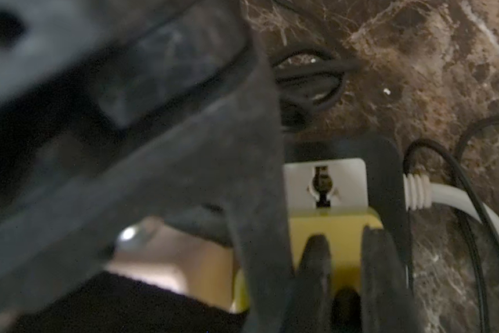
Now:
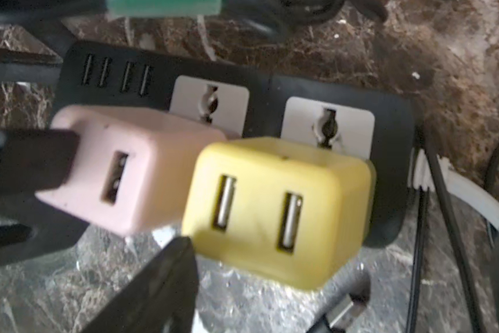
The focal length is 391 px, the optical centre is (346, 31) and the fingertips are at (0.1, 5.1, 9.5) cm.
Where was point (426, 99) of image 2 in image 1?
[397, 111]
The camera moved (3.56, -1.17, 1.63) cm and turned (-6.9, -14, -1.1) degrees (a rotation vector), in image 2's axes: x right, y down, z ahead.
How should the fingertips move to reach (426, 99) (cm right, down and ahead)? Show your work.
In image 1: (397, 111)
Lens distortion: small
Corrected for the turn = (397, 111) rotated by (6.9, 14, 1.1) degrees = (496, 68)
Parallax in x = 496 - 426 = 70 px
Pixels from centre = 496 - 346 = 150 px
Depth = (focal length · move right - pixels from centre · move ahead) / parallax = (391 · 3.56 - 150 · 1.63) / 70 = (1391.96 - 244.5) / 70 = 1147.46 / 70 = 16.4 cm
Right of the camera ≈ 3.4 cm
Down from the camera ≈ 2.7 cm
From the fingertips = (right, down, depth) - fingertips = (3.4, 2.7, 16.4) - (0.1, 5.1, 9.5) = (3.3, -2.4, 6.9) cm
Between the fingers? no
